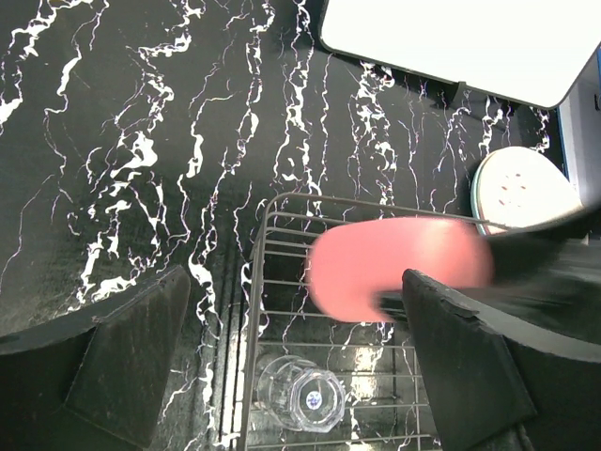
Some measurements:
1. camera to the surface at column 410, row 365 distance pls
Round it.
43 centimetres
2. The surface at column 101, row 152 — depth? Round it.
37 centimetres
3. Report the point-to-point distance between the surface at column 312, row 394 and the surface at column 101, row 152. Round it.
30 centimetres
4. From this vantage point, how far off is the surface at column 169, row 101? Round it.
41 centimetres
